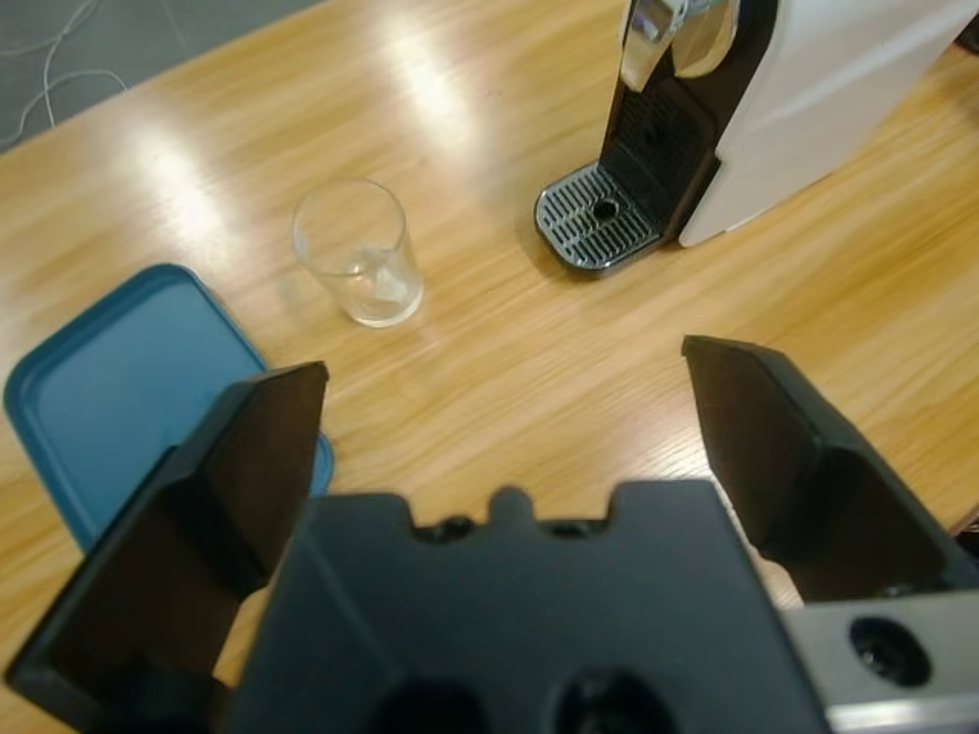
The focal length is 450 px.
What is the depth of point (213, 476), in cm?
7.3
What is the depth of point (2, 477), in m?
0.321
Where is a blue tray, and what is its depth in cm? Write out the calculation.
Position in the image: (117, 389)
Endpoints: (37, 471), (212, 296)
Size in pixels = √((212 − 37)² + (471 − 296)²) = 247 px
Real size ≈ 17.3 cm
Depth = focal length × real size / size in pixels = 450 × 17.3 / 247 = 31.5 cm
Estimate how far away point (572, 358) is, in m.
0.338
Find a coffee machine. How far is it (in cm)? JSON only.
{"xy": [745, 98], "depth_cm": 22.1}
